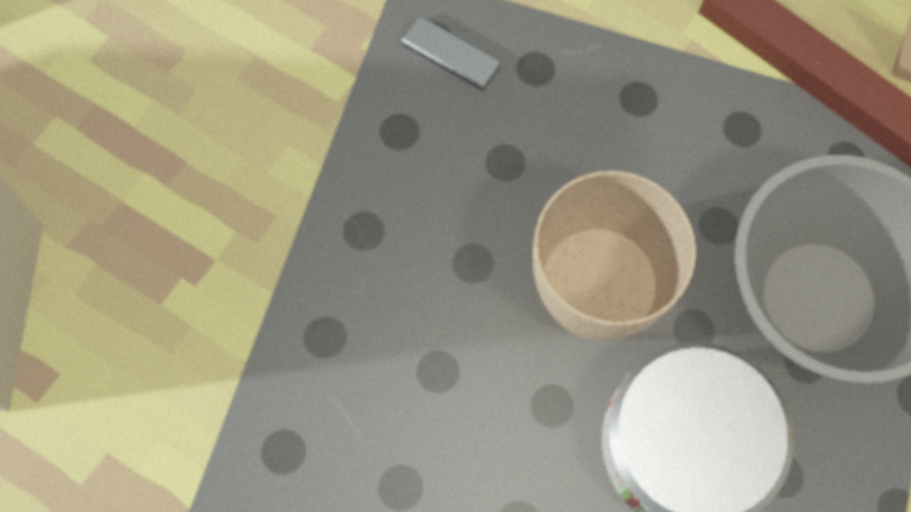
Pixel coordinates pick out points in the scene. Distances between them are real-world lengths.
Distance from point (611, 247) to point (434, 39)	15 centimetres
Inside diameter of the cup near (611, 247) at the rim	7 centimetres
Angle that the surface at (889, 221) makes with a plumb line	23°
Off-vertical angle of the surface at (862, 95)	89°
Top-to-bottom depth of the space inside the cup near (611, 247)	6 centimetres
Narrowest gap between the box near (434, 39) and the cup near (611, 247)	9 centimetres
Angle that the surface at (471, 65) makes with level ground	1°
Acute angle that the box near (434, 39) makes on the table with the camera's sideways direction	32°
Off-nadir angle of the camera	18°
